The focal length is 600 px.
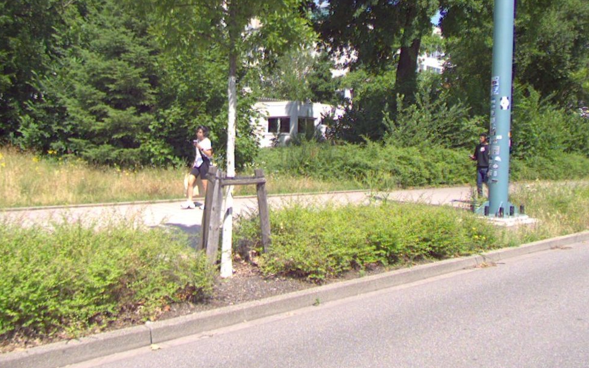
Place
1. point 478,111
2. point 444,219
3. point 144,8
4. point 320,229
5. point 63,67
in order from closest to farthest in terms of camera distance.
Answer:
point 144,8 < point 320,229 < point 444,219 < point 63,67 < point 478,111

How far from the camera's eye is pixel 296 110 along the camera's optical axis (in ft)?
127

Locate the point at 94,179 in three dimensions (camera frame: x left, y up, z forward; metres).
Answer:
(4.59, 0.09, 13.37)

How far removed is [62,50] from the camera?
20636mm

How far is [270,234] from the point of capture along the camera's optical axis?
656 centimetres

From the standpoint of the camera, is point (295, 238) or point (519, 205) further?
point (519, 205)

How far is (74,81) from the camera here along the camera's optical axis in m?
20.1

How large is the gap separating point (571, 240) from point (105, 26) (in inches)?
529

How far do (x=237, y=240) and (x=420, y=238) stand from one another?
96.4 inches

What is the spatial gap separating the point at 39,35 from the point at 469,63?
25111 millimetres

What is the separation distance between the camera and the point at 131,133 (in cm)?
1699

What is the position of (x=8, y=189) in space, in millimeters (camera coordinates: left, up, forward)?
(5427, -120, 10804)

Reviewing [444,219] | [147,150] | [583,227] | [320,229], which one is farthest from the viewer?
[147,150]

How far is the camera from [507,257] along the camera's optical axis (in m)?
9.10

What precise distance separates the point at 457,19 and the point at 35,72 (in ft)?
53.0

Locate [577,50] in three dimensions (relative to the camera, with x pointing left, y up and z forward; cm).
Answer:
(-1426, 666, 3309)

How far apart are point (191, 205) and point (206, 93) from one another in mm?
5894

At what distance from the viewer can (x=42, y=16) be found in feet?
68.7

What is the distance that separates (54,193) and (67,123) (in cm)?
907

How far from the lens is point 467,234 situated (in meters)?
8.77

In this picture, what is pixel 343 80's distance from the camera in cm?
5888

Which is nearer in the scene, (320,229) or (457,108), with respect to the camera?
(320,229)

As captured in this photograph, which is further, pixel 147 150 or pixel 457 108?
pixel 457 108
